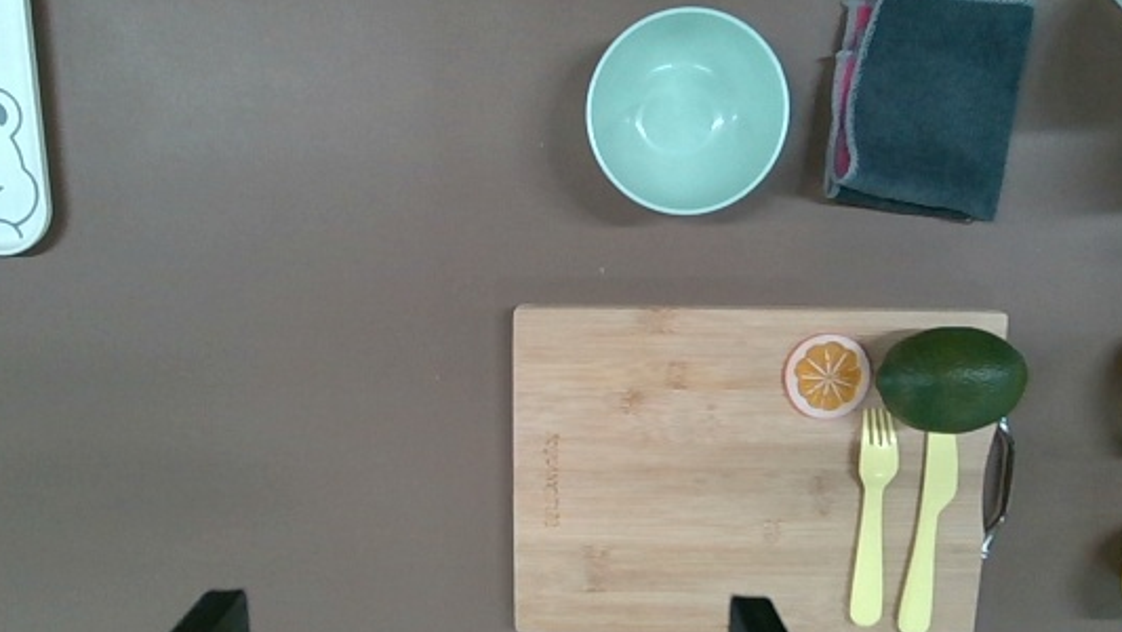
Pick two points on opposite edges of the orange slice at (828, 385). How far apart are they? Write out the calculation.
Physical size: about 5.7 cm
Opposite edges: (828, 333), (828, 418)
Apparent size = 418 - 333 = 85 px
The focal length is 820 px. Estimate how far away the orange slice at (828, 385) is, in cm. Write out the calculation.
Depth = focal length * physical size / apparent size = 820 * 5.7 / 85 = 55.0 cm
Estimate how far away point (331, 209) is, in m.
0.553
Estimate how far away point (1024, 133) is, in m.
0.530
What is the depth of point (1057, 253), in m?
0.542
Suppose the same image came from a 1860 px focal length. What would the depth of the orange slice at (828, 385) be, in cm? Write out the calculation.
Depth = focal length * physical size / apparent size = 1860 * 5.7 / 85 = 124.7 cm
